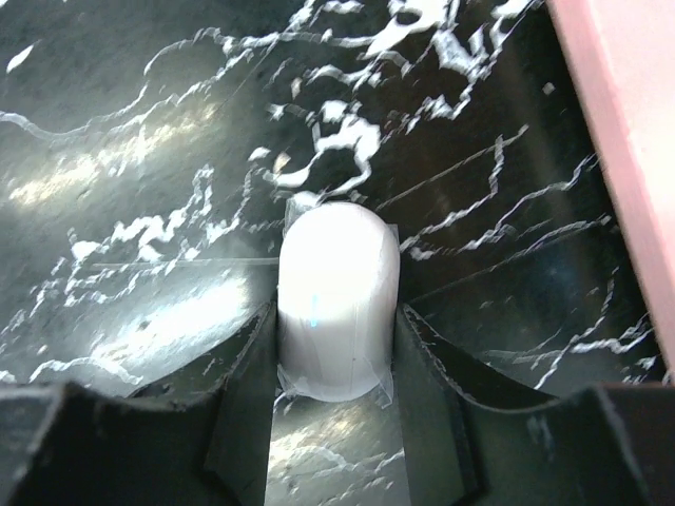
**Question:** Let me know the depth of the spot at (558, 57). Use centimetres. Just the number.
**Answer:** 14.9

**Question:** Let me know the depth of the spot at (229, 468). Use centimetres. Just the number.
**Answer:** 8.3

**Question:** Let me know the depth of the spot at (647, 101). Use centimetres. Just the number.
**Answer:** 12.5

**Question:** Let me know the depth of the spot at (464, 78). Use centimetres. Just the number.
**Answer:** 14.8

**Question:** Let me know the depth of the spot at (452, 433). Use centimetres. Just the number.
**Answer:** 7.5

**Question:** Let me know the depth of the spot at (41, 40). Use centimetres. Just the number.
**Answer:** 13.8

